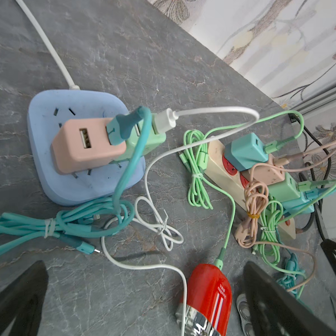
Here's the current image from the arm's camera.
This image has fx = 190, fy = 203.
Prompt: How far left/right must the TCP travel to sit in line with the green plug located at <220, 256>? I need it in centimetres. Tell me briefly.
Response: 9 cm to the right, roughly.

Prompt: Please give the horizontal and the vertical move that line up the jaws with the red shaver located at <209, 291>. I need it in centimetres. Reply in plain English.
Response: 6 cm to the right and 11 cm down, then it's aligned.

Prompt: Tool tip moves 20 cm along its heading. Still short of the green plug located at <220, 256> afterwards? Yes or no?
Response: No.

Prompt: Approach-axis distance from fingertips to the red shaver located at <209, 291>, please. I need it in centimetres. Answer in a sentence.
Response: I'd say 6 cm.

